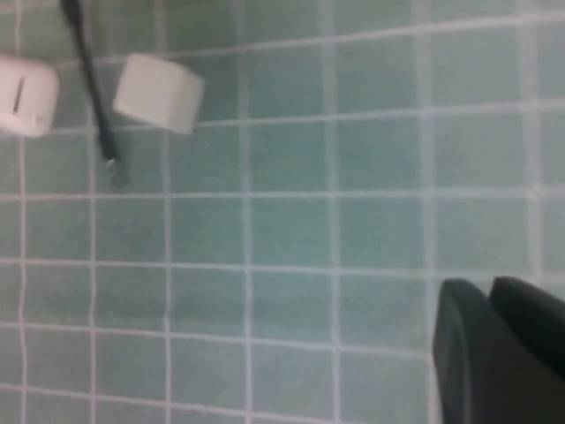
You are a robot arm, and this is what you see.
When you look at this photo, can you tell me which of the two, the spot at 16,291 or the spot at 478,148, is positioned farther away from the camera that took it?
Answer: spot at 16,291
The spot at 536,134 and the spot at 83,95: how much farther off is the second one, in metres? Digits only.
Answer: 0.055
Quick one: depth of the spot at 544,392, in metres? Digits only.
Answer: 0.074
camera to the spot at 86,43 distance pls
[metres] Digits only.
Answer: 0.336
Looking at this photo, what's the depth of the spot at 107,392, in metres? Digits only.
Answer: 0.326
